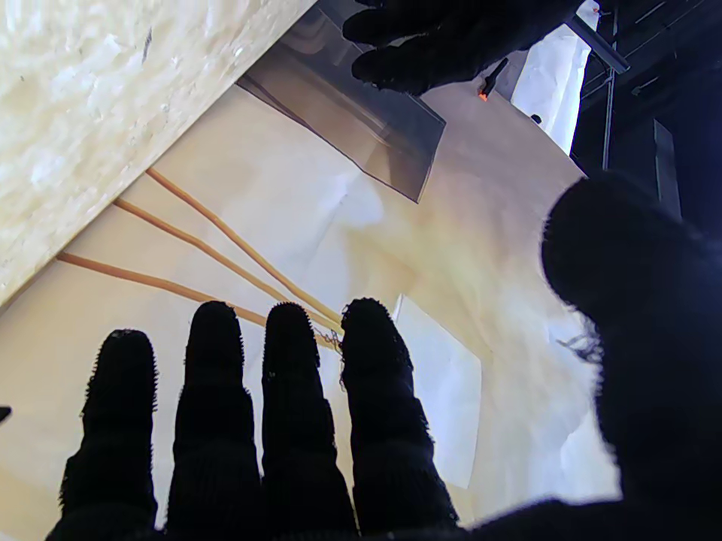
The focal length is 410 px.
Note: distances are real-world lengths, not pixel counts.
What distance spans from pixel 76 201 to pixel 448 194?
2.006 ft

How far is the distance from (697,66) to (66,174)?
446.5 cm

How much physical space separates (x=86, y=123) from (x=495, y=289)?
2.088 feet

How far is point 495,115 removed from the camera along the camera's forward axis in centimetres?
104.4

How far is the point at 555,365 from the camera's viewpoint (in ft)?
2.370

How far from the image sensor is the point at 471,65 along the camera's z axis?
9.38 inches

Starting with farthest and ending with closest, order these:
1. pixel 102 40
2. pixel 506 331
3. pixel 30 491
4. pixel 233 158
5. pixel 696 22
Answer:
pixel 696 22 → pixel 506 331 → pixel 233 158 → pixel 30 491 → pixel 102 40

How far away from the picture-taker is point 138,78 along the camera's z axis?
335 millimetres

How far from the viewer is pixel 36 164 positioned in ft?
0.910

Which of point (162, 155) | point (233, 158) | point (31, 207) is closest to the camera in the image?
point (31, 207)

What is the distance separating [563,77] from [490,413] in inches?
56.47

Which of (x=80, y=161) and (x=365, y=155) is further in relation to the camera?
(x=365, y=155)

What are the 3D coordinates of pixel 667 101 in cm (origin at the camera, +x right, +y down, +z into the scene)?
(244.1, -135.4, 351.0)

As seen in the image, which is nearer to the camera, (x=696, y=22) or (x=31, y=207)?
(x=31, y=207)

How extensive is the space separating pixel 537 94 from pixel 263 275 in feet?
4.012

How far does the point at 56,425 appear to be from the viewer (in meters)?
0.370

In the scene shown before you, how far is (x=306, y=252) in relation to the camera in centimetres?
57.0

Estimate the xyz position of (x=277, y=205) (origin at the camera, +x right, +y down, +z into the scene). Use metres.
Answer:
(-0.122, -0.094, 0.582)

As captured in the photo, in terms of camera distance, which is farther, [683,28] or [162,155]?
[683,28]

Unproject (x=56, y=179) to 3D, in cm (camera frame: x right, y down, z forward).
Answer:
(-25.5, -7.6, 32.0)

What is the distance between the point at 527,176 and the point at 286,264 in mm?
680

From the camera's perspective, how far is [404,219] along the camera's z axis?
698mm

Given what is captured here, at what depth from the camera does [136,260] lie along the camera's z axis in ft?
1.521
